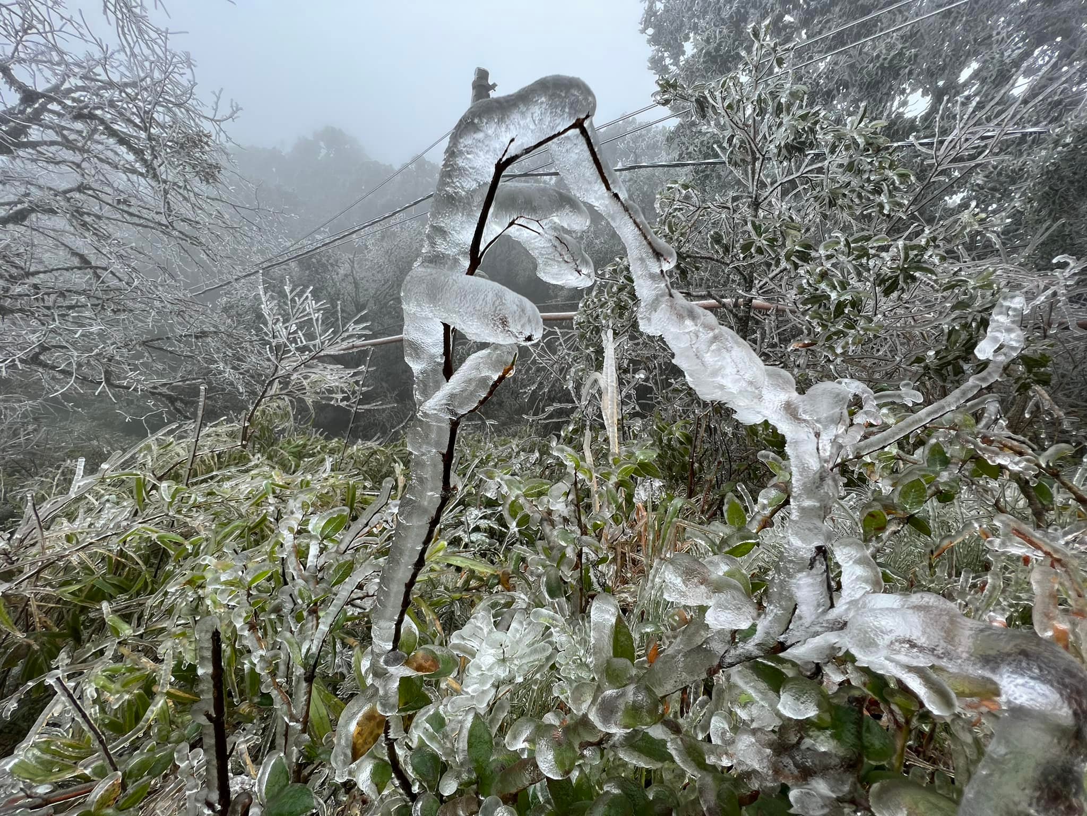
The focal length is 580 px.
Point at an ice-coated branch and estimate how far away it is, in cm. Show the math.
Location: (476, 307)
Endpoints: (385, 707), (541, 81)
Apparent size = √((541 − 385)² + (707 − 81)²) = 645 px
Actual size ≈ 50.0 cm
Distance = focal length × actual size ÷ apparent size = 580 × 50.0 ÷ 645 = 45.0 cm
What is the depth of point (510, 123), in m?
0.441
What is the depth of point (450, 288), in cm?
43.1
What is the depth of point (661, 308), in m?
0.455
